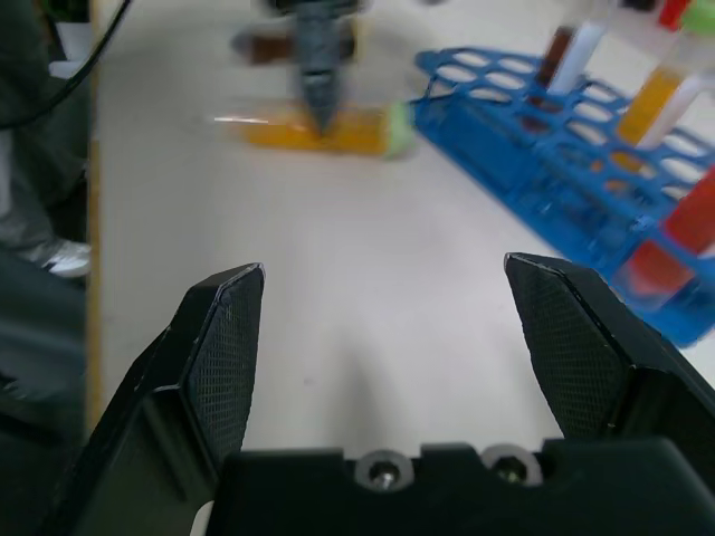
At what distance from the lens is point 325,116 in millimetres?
260

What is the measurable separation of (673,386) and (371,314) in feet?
0.486

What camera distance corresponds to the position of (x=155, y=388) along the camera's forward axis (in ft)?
0.198

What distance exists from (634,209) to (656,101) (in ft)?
0.272

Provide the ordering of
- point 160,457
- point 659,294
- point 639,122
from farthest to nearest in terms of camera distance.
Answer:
1. point 639,122
2. point 659,294
3. point 160,457

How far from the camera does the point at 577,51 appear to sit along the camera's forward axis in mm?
283

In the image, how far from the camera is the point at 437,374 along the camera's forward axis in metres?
0.189

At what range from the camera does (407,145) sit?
0.310 meters

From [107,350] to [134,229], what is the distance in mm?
67

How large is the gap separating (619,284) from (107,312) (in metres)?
0.251

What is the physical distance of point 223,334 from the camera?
0.076 metres

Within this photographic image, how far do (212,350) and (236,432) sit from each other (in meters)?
0.019

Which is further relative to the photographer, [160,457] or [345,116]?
[345,116]

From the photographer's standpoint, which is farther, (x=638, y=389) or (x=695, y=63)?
(x=695, y=63)

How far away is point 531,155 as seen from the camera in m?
0.250

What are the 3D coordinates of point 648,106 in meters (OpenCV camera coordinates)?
(0.174, -0.095, 0.256)

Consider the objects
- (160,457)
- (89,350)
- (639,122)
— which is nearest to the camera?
(160,457)

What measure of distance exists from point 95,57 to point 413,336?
0.296 m

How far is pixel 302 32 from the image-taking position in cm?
24.2

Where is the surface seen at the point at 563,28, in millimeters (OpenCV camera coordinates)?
(137, -155, 283)

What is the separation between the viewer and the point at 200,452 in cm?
6.6

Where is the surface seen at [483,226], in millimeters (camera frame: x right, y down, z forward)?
(79, -25, 267)

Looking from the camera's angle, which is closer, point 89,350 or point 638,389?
point 638,389
